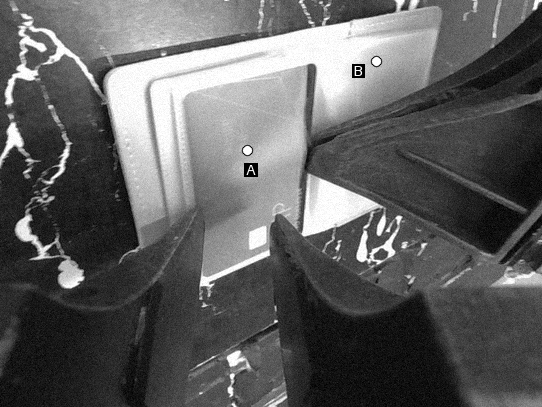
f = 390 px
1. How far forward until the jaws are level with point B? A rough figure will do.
6 centimetres
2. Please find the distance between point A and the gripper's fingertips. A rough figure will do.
3 centimetres
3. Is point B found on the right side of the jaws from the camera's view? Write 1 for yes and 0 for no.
1
